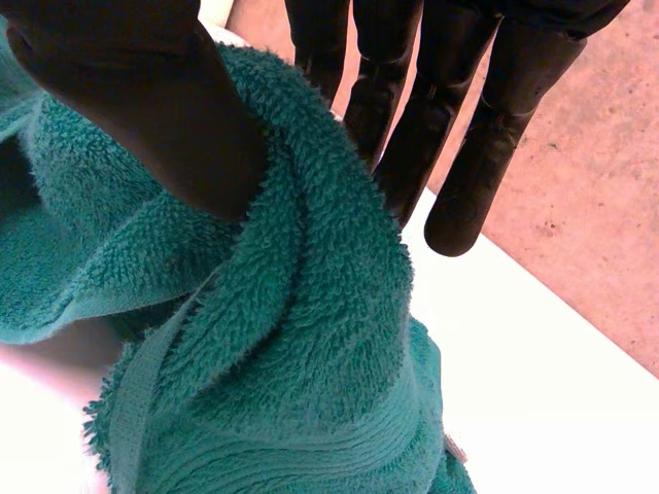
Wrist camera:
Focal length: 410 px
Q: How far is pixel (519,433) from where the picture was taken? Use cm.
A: 34.7 cm
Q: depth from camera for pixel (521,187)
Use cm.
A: 62.1 cm
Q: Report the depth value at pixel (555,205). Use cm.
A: 59.8 cm
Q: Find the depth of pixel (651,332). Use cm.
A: 55.9 cm
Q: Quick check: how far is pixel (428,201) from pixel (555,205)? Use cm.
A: 18.4 cm
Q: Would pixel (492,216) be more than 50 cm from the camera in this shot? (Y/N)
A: Y
